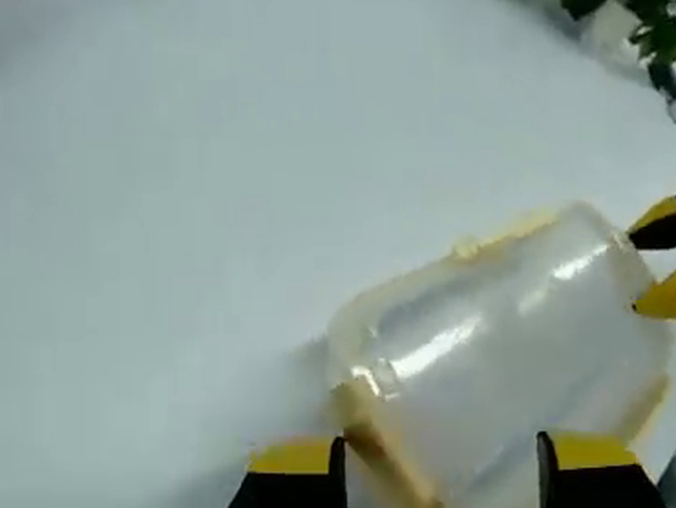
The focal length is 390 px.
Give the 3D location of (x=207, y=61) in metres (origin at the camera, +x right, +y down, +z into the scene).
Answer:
(-0.109, -0.144, 0.262)

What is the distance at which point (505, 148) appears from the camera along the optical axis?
0.974ft

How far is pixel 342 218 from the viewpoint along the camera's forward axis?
0.228 meters

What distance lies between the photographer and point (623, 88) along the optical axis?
480 mm

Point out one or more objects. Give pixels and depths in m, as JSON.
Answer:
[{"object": "white round table", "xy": [121, 147], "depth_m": 0.214}]

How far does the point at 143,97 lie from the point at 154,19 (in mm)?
110

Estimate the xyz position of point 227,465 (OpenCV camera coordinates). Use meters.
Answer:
(-0.056, 0.093, 0.154)

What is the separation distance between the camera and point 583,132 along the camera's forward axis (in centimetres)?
35.4

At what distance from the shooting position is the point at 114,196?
19.9 centimetres

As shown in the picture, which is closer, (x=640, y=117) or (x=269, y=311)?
(x=269, y=311)

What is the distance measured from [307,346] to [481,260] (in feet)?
0.309

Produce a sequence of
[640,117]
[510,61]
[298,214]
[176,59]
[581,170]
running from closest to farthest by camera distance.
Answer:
[298,214], [176,59], [581,170], [510,61], [640,117]

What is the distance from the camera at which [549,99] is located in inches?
14.29

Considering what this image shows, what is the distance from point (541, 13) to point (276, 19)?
503mm

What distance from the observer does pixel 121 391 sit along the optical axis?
157mm

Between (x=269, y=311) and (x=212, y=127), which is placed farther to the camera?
(x=212, y=127)

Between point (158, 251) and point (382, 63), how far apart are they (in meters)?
0.239

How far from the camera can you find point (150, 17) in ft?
0.898
